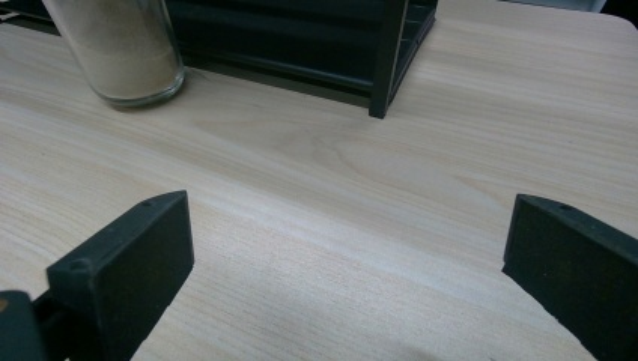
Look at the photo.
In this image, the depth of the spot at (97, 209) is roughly 22.4 centimeters.
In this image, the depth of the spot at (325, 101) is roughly 31.7 centimeters.
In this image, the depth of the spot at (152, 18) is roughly 27.0 centimeters.
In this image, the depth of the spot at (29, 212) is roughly 22.1 centimeters.
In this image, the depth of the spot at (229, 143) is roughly 27.4 centimeters.
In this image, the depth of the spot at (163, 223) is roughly 7.6 centimeters.
